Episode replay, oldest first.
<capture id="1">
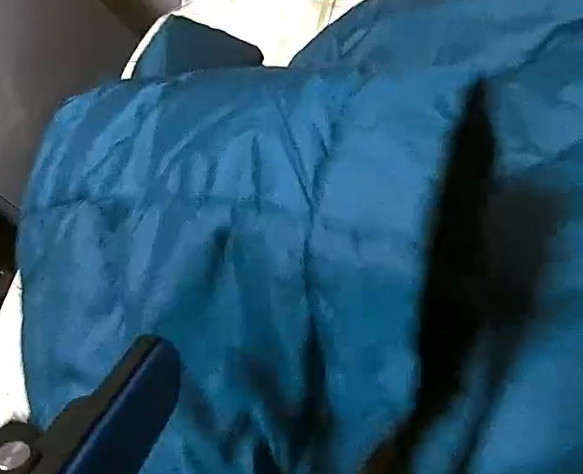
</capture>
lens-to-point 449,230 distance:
17.5 centimeters
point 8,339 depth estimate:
50.7 centimeters
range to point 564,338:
13.3 centimeters
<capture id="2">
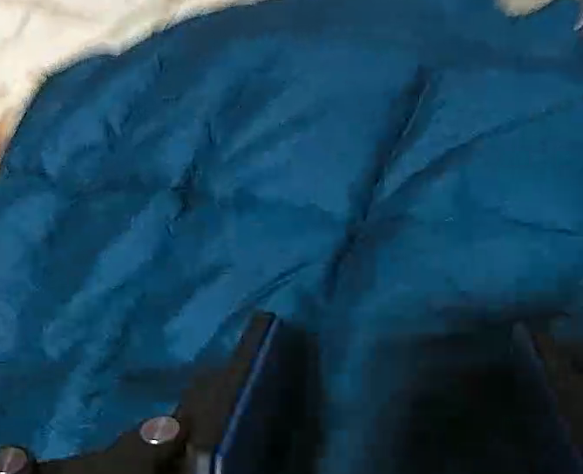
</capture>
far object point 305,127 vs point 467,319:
Point 305,127
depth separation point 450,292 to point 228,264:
2.7 centimeters
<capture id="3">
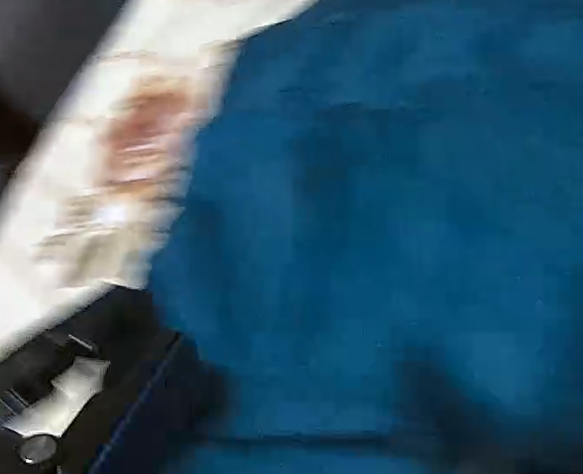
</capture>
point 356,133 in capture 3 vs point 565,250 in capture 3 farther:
Point 356,133 in capture 3
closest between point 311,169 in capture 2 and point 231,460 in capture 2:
Point 231,460 in capture 2
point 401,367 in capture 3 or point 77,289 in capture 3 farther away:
Point 77,289 in capture 3
